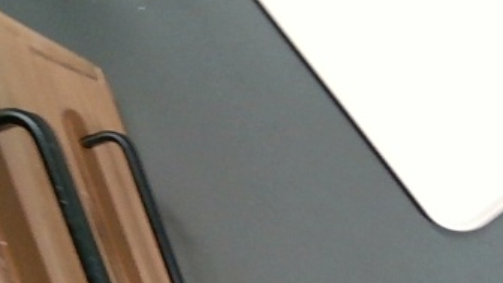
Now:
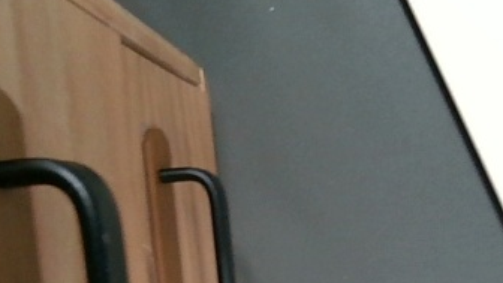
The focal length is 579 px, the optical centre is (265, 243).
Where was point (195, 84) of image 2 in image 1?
[95, 78]
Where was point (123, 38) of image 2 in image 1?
[30, 47]
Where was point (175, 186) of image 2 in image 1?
[96, 150]
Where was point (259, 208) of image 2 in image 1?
[171, 167]
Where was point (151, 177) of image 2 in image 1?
[76, 145]
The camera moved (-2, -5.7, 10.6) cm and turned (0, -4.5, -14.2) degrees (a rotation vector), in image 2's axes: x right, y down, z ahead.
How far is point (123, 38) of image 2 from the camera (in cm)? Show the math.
Match in image 1: (30, 47)
Lens distortion: small
Corrected for the turn = (30, 47) rotated by (0, 4.5, 14.2) degrees = (134, 7)
Disparity in y = 7 − 38 = -31 px
Pixels from centre = 7 − 243 = -236 px
Depth = (focal length × move down − pixels from centre × move ahead) / disparity = (579 × (-5.7) − (-236) × 10.6) / (-31) = (-3300.3 − (-2501.6)) / (-31) = -798.7 / (-31) = 25.8 cm
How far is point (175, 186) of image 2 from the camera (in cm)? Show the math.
Match in image 1: (96, 150)
Lens distortion: small
Corrected for the turn = (96, 150) rotated by (0, 4.5, 14.2) degrees = (171, 119)
Disparity in y = 119 − 186 = -67 px
Pixels from centre = 119 − 243 = -124 px
Depth = (focal length × move down − pixels from centre × move ahead) / disparity = (579 × (-5.7) − (-124) × 10.6) / (-67) = (-3300.3 − (-1314.4)) / (-67) = -1985.9 / (-67) = 29.6 cm
